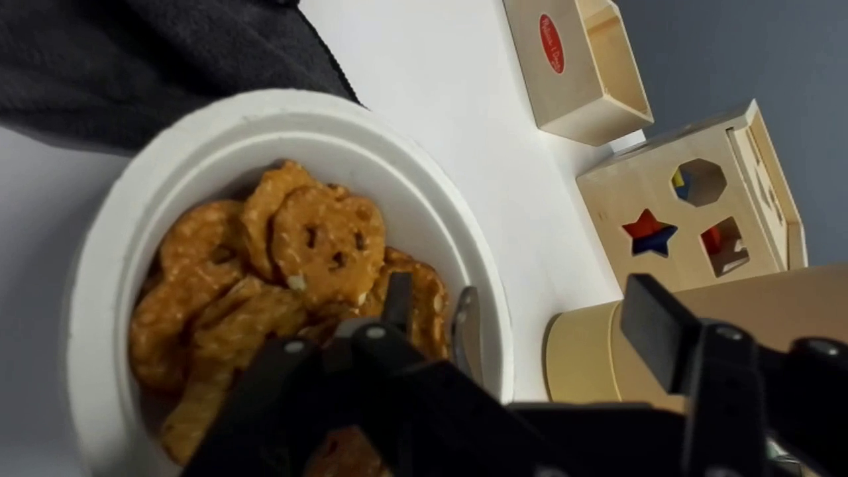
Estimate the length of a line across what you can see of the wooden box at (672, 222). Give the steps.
Real span ≈ 19.4 cm
Endpoints: (604, 248), (785, 181)
Apparent span = √((785 − 604)² + (248 − 181)²) = 193 px
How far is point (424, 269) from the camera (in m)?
0.20
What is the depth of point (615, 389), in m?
0.29
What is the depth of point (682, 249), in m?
0.42
